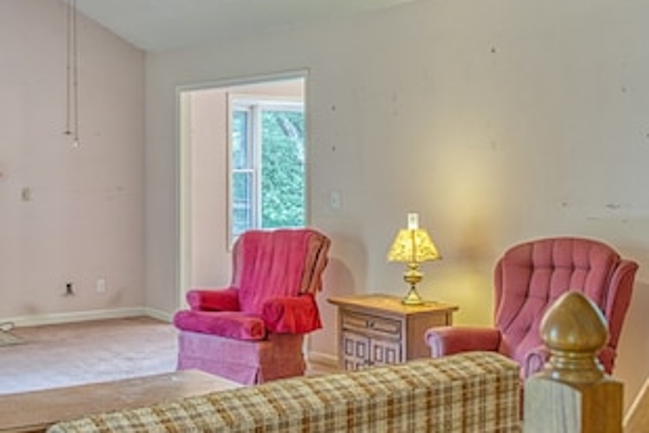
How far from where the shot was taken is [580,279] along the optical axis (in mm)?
4520

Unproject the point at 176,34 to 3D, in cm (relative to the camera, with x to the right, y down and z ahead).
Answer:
(-126, -156, 790)

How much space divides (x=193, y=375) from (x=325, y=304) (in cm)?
233

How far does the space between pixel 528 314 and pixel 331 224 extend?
2.17 metres

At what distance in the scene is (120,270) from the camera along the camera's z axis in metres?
8.73

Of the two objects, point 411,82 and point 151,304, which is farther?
point 151,304

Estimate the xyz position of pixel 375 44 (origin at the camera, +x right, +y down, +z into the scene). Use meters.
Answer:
(0.34, -1.13, 6.13)

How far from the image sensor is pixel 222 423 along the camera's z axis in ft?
8.05

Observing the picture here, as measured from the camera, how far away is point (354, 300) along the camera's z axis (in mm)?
5724

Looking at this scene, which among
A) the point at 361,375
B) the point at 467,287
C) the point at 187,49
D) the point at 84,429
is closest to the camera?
the point at 84,429

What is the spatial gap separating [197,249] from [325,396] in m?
6.14

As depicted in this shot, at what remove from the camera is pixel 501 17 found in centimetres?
530

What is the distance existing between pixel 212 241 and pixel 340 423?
20.4ft

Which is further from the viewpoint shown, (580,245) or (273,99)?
(273,99)

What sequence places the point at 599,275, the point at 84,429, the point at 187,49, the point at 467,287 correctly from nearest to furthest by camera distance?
the point at 84,429, the point at 599,275, the point at 467,287, the point at 187,49

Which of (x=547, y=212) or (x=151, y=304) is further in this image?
(x=151, y=304)

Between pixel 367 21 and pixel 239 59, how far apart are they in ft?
5.15

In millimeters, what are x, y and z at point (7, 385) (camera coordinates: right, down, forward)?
(-2003, 1069, 5863)

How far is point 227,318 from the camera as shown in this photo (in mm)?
5801

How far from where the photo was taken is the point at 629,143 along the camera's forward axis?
15.4 ft

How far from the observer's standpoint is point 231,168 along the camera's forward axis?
29.4 ft

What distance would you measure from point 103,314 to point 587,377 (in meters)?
7.73

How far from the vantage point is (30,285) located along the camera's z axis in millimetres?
8214
